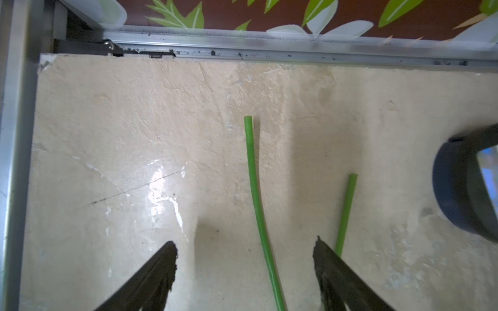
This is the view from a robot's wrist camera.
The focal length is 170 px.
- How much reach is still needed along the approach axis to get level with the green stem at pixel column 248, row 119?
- 0.06 m.
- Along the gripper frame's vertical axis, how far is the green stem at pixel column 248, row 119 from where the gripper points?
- Up: 0.05 m.
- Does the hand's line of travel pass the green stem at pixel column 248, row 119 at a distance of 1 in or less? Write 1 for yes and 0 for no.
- 0
